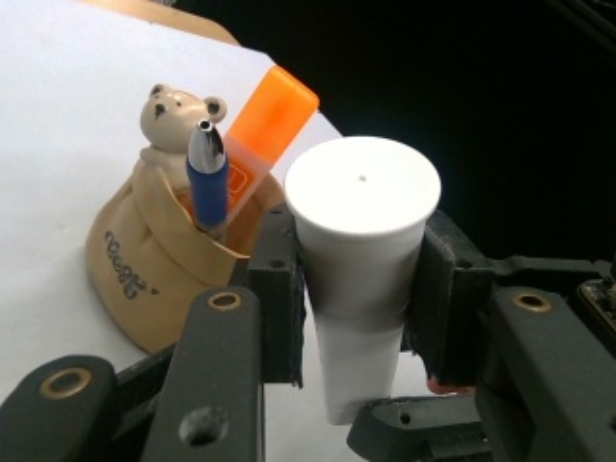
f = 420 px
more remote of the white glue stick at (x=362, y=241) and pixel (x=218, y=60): Pixel (x=218, y=60)
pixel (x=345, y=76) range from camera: 1190 mm
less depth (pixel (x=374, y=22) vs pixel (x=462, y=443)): Pixel (x=462, y=443)
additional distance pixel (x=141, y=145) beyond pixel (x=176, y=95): 135 mm
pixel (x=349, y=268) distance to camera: 84 mm
